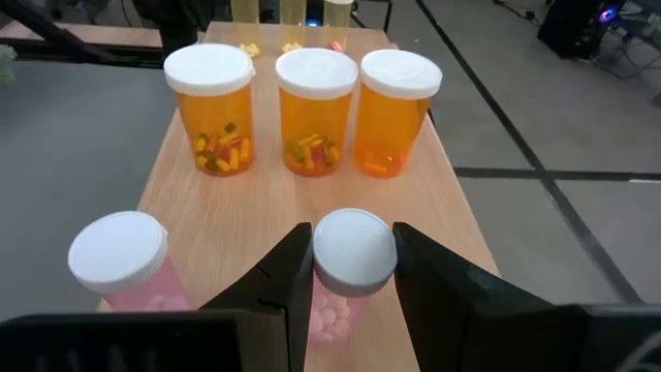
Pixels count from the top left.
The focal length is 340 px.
1. Need depth of the board located at [259, 221] from the camera.
Roughly 0.19 m.
2. Need depth of the orange bottles located at [315, 107] from the camera.
Roughly 0.18 m.
3. Need depth of the spot at pixel [509, 231] from the camera.
Roughly 1.37 m.
4. Need depth of the spot at pixel [644, 53] from the camera.
Roughly 2.58 m.
5. Need depth of the spot at pixel [565, 105] from the camera.
Roughly 2.17 m.
